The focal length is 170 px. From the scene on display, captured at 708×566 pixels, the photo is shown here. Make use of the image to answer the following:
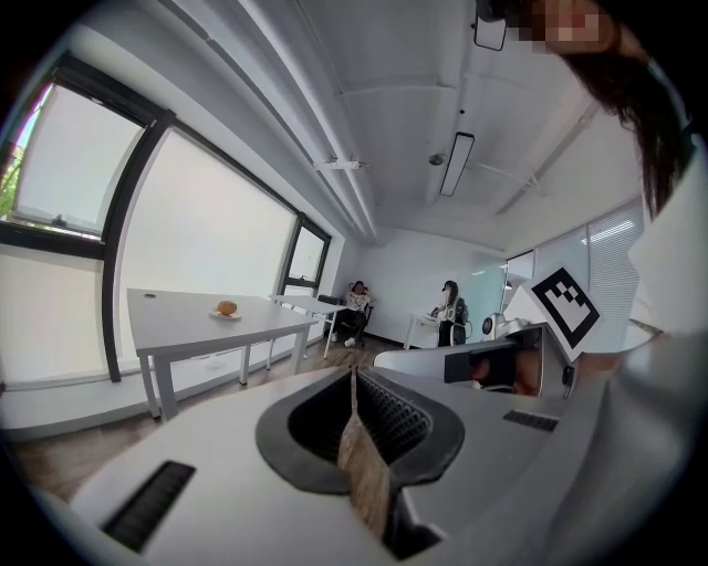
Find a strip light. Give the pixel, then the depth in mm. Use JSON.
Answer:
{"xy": [455, 164], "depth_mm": 1090}

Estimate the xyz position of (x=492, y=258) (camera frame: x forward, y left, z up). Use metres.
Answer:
(2.429, -2.420, 0.430)

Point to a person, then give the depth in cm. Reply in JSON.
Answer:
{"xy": [356, 299], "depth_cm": 289.9}

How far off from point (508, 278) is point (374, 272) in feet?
8.000

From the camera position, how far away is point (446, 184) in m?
1.384

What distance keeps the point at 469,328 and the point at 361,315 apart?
189.7 cm

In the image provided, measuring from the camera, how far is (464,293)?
261.2 cm

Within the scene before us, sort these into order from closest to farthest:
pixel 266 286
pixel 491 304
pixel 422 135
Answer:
1. pixel 422 135
2. pixel 266 286
3. pixel 491 304

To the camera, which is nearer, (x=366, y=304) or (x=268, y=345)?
(x=268, y=345)

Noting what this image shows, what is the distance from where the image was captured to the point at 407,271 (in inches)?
117.28

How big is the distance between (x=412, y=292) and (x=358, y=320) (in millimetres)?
1078

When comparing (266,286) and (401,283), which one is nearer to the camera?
(266,286)

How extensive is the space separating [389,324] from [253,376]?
7.729 feet

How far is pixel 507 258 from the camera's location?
230.6 centimetres

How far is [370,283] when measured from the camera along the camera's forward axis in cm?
322.3

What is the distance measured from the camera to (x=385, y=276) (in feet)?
10.222

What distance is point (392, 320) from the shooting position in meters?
3.004

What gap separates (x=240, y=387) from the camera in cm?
104.0

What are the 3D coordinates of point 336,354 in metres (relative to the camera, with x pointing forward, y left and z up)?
(2.120, 0.237, -0.959)
